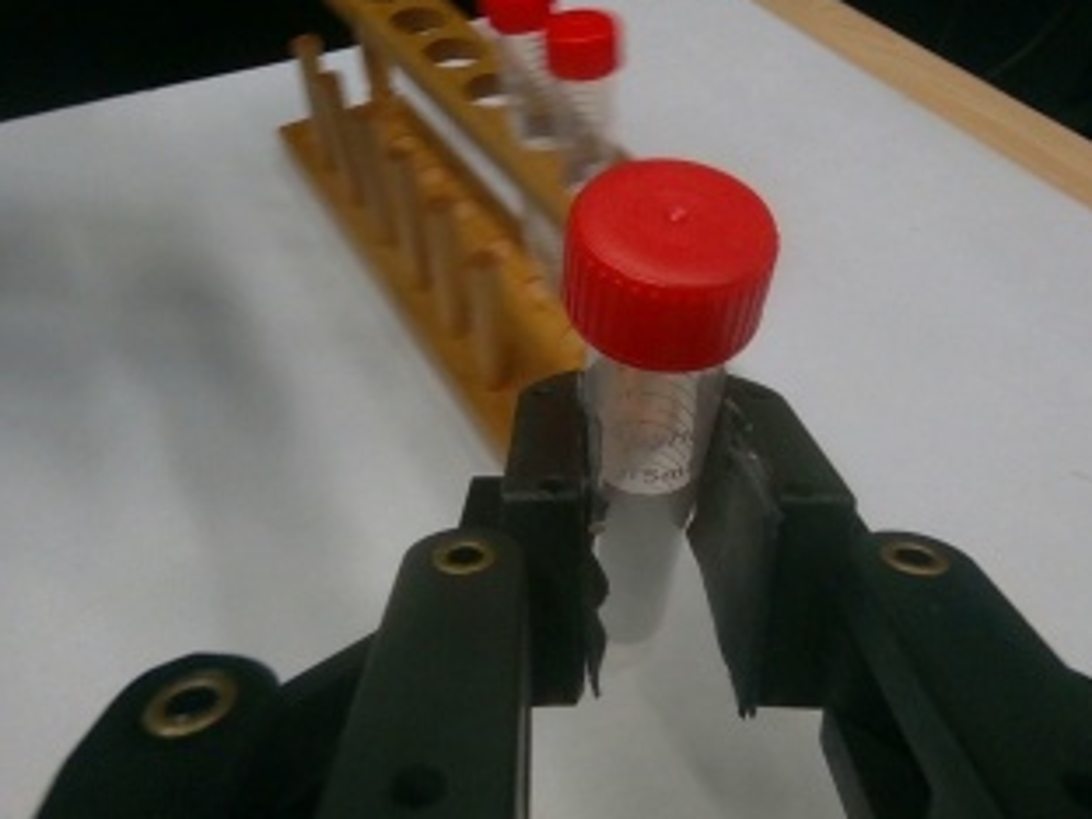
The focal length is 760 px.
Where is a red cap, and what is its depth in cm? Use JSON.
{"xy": [670, 232], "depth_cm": 5.9}
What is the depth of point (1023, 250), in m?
0.352
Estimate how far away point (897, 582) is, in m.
0.066
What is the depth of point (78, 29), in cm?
89.4
